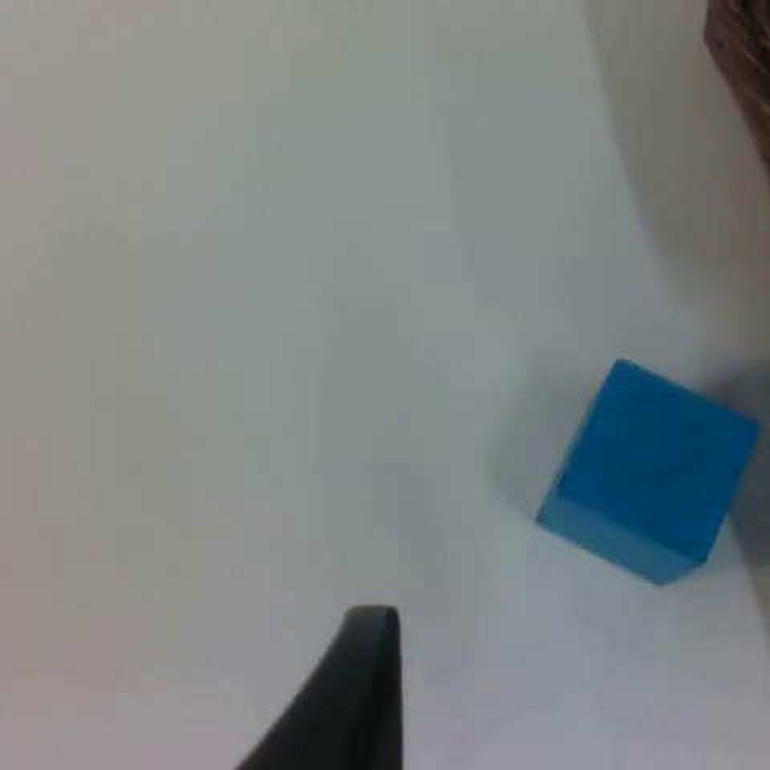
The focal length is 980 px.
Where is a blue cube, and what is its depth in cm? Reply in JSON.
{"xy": [645, 485], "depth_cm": 29.4}
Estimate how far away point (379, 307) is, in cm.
36.3
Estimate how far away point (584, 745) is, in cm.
31.6
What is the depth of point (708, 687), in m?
0.32
